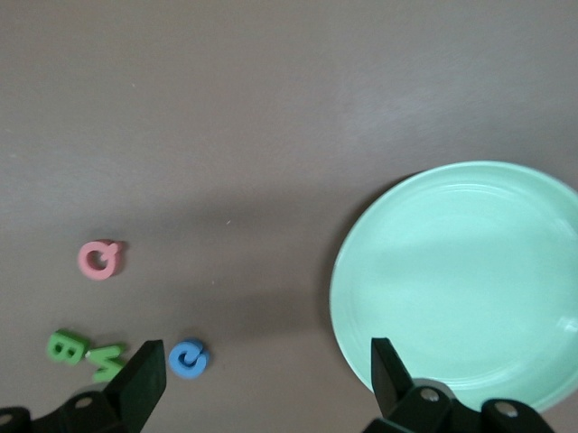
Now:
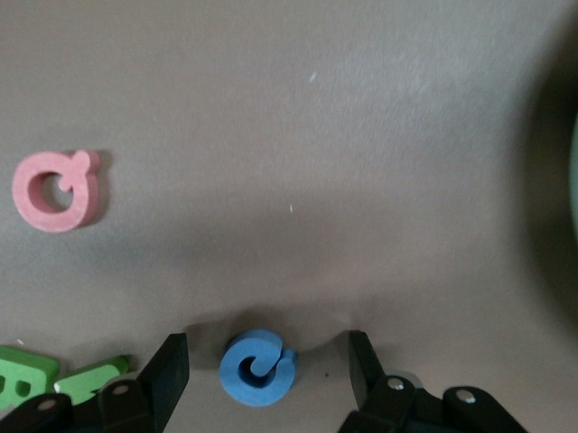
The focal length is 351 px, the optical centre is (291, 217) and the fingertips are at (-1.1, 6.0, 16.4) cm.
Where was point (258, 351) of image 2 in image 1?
[188, 350]
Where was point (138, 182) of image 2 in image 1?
[141, 258]
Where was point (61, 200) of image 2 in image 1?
[101, 263]
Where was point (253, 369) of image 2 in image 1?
[185, 359]
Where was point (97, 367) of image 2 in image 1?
[109, 346]
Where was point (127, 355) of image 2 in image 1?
[125, 343]
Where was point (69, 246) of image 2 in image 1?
[103, 286]
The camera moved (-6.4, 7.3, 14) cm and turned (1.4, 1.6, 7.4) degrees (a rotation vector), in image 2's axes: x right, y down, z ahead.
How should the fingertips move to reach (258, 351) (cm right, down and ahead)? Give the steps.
In image 1: (188, 350)
Lens distortion: small
With the camera's turn undone = (188, 350) rotated by (-1.4, -1.6, -7.4) degrees = (195, 374)
Shift in x = 195 - 258 = -63 px
Pixels from centre = 195 - 291 = -96 px
Depth = (focal length * move right - pixels from centre * move ahead) / shift = (351 * (-6.4) - (-96) * 14) / (-63) = (-2246.4 - (-1344)) / (-63) = -902.4 / (-63) = 14.3 cm
Right of the camera = (x - centre x) * depth / focal length = (258 - 291) * 14.3 / 351 = -1.3 cm
Down from the camera = (y - centre y) * depth / focal length = (351 - 217) * 14.3 / 351 = 5.5 cm
Offset = (right, down, depth) - fingertips = (-1.3, 5.5, 14.3) - (-1.1, 6.0, 16.4) = (-0.2, -0.5, -2.1) cm
Between the fingers? yes
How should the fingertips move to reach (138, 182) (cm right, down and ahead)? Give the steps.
In image 1: (141, 258)
Lens distortion: small
With the camera's turn undone = (141, 258) rotated by (-1.4, -1.6, -7.4) degrees = (136, 287)
Shift in y = 287 - 182 = 105 px
Pixels from centre = 287 - 217 = 70 px
Depth = (focal length * move down - pixels from centre * move ahead) / shift = (351 * 7.3 - 70 * 14) / 105 = (2562.3 - 980) / 105 = 1582.3 / 105 = 15.1 cm
Right of the camera = (x - centre x) * depth / focal length = (138 - 291) * 15.1 / 351 = -6.6 cm
Down from the camera = (y - centre y) * depth / focal length = (182 - 217) * 15.1 / 351 = -1.5 cm
Offset = (right, down, depth) - fingertips = (-6.6, -1.5, 15.1) - (-1.1, 6.0, 16.4) = (-5.5, -7.5, -1.3) cm
Between the fingers? no
